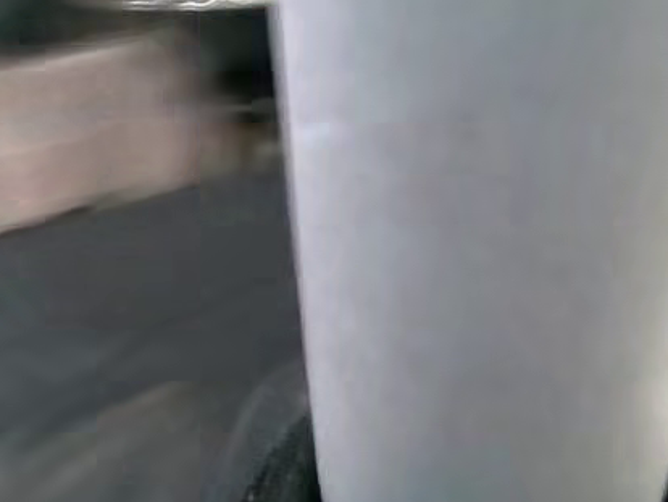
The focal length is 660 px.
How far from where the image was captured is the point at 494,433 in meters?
0.05

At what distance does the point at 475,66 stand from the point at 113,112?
97.4cm

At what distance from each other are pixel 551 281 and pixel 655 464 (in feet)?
0.07

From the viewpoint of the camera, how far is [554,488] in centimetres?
5.3

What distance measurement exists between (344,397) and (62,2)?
1025 millimetres

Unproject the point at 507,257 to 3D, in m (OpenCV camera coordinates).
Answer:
(0.014, 0.001, 0.050)

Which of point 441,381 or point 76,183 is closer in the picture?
point 441,381

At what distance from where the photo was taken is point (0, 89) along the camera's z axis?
928 millimetres

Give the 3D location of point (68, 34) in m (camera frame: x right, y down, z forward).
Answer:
(-0.359, -0.294, 0.963)

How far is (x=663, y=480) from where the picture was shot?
0.188 feet

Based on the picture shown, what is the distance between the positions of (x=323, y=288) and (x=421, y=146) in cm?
1.5

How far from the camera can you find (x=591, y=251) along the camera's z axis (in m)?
0.05

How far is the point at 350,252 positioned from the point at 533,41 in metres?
0.02

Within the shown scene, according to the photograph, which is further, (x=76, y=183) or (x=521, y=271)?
(x=76, y=183)

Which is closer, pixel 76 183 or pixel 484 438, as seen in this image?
pixel 484 438

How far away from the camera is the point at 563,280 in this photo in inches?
1.97

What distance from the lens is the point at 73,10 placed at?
3.137 ft

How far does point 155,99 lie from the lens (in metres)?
0.96

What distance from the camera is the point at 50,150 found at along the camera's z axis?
0.96m

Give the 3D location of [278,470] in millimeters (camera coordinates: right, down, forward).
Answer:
(-5, 22, 64)

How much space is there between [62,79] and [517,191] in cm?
98.4
